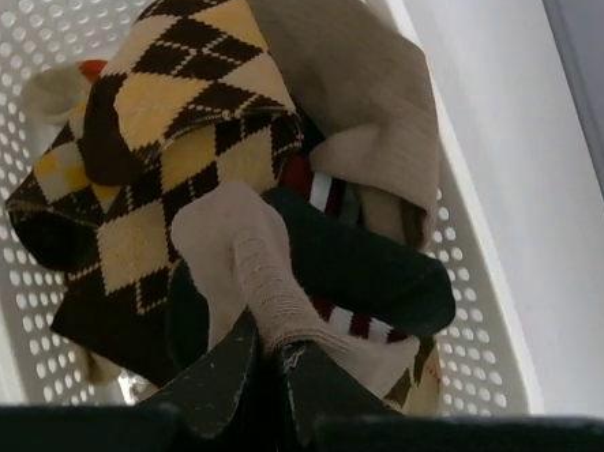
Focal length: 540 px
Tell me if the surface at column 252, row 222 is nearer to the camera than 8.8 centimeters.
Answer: Nope.
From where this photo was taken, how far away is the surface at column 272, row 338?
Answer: That's 11.2 centimeters.
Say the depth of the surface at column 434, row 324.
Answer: The camera is 26.4 centimeters from the surface at column 434, row 324.
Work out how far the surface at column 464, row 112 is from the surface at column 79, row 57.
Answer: It comes to 25.9 centimeters.
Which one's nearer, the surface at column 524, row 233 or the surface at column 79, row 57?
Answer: It's the surface at column 79, row 57.
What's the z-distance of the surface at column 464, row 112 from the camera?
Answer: Around 38.4 centimeters.
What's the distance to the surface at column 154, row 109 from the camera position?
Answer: Looks like 23.1 centimeters.
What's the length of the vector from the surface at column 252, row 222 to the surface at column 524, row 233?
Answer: Best guess: 29.2 centimeters.
